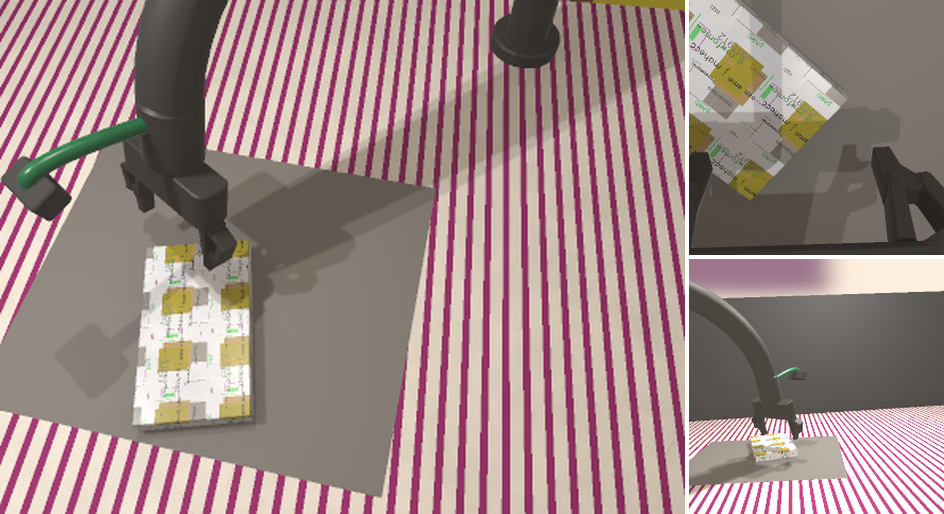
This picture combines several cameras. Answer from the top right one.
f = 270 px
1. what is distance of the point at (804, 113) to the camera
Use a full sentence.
Measured from the camera, the point at (804, 113) is 7.3 in away.
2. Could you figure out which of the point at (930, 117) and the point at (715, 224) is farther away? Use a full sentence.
Comparing the point at (930, 117) with the point at (715, 224), the object at greater depth is the point at (715, 224).
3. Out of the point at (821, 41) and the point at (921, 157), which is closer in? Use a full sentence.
Of the point at (821, 41) and the point at (921, 157), the shallower in depth is the point at (821, 41).
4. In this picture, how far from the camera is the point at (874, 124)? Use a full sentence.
The z-distance from the camera to the point at (874, 124) is 8.4 in.
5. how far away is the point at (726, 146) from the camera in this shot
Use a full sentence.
Along the camera's viewing axis, the point at (726, 146) is 7.7 in out.
